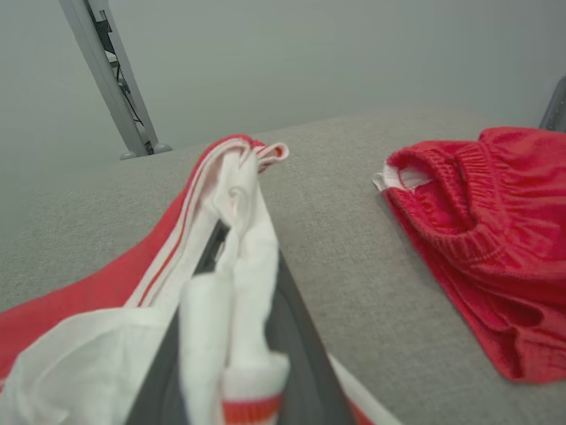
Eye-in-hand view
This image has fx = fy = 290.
Operator: Which is nearest the camera out of point (4, 206) and point (434, 306)?
Robot: point (434, 306)
Operator: Quick one: point (400, 71) or point (91, 179), which is farther out from the camera?
Robot: point (400, 71)
Operator: From this vantage point, how far off is point (479, 98) in mm?
Robot: around 698 millimetres
Operator: What's the camera's distance to point (296, 41) in mm?
Robot: around 546 millimetres
Operator: Measure the straight-line distance from point (296, 41) to point (91, 179). Measure in mm.
Robot: around 448 millimetres
Operator: how far is point (479, 98) from point (400, 71) in real life
Measure in mm.
Robot: around 219 millimetres
Operator: Give me the depth of point (12, 290). Measure in mm.
Robot: around 175 millimetres
Operator: How far is point (4, 206) from point (12, 290) in mm?
Robot: around 151 millimetres
